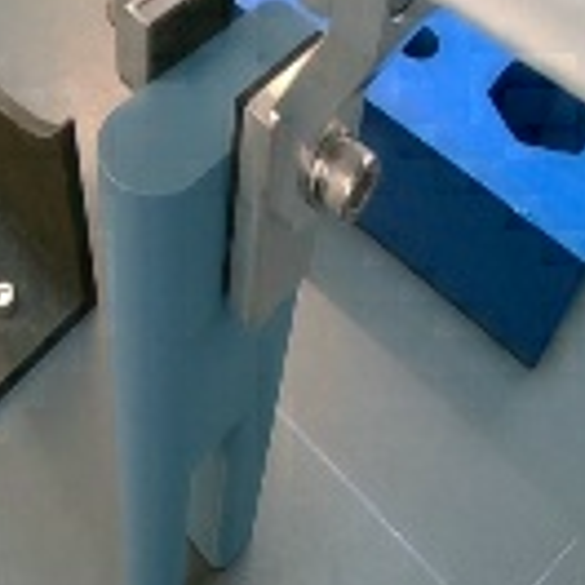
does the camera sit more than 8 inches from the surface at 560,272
yes
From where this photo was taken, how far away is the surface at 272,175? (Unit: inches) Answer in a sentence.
The surface at 272,175 sits 4.6 inches from the camera.
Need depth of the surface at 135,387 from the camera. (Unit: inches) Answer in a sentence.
The surface at 135,387 sits 5.7 inches from the camera.
